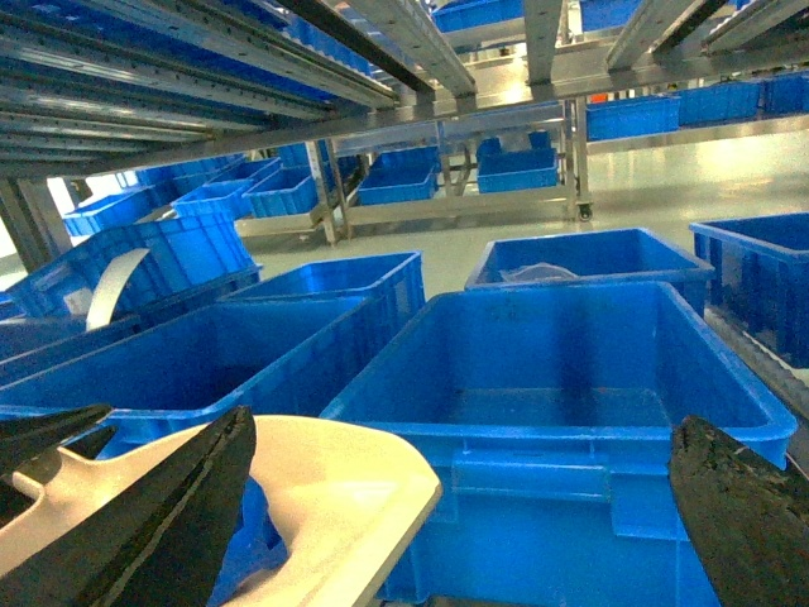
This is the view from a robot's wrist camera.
planar fingertip move to the tray at <329, 493>:
Left 6.3 cm / down 18.2 cm
fingertip approach offset of the tray at <329, 493>:
13.6 cm
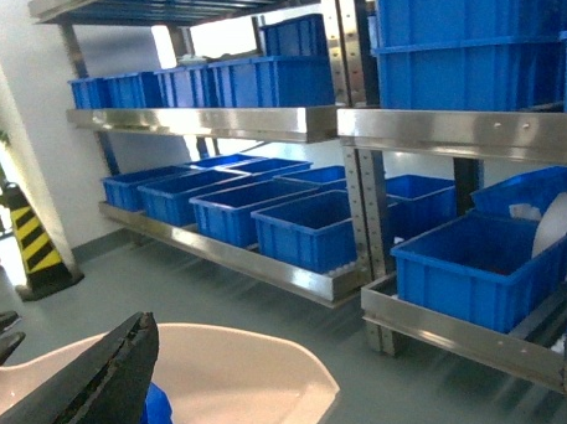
planar fingertip move to the tray at <245, 399>:
Left 5.5 cm / down 18.1 cm
fingertip approach offset of the tray at <245, 399>:
13.5 cm
